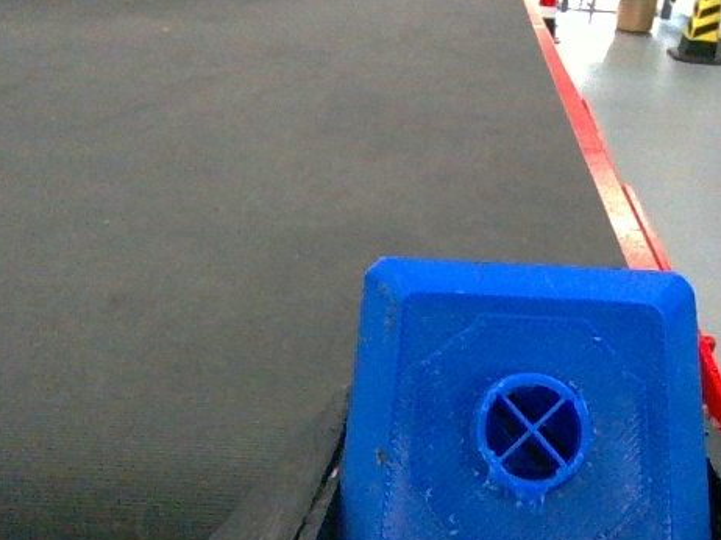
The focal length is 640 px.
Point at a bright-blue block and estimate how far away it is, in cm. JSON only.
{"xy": [525, 464], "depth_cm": 7.2}
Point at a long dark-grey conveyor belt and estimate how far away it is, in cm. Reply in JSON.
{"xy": [188, 155], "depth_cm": 68.7}
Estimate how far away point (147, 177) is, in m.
0.64
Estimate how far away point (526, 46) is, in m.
1.15
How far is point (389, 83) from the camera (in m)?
0.94
